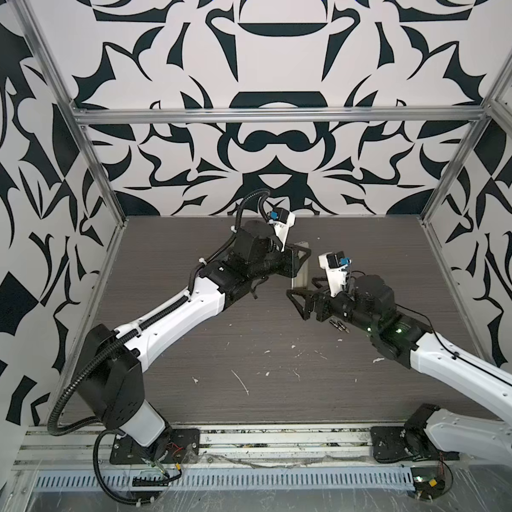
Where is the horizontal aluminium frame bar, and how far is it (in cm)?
(82, 116), 93.0 cm
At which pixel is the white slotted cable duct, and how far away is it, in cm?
(369, 478), 71.9 cm
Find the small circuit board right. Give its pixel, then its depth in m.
(428, 481), 0.718 m
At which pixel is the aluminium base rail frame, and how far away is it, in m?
(330, 449), 0.748 m
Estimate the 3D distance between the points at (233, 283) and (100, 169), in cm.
77.7
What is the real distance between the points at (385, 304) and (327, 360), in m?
0.376
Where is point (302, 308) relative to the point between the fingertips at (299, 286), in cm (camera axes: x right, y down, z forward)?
-0.2, 4.3, -6.2
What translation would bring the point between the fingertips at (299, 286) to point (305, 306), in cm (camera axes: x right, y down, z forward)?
0.1, 3.3, -9.3
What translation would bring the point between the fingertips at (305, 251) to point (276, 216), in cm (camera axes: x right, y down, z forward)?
-7.5, -7.3, -9.2
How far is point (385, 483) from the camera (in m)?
0.713
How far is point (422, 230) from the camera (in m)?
1.229
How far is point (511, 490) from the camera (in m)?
0.702
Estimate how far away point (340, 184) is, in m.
1.163
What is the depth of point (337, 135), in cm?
101.8
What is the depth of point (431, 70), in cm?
86.5
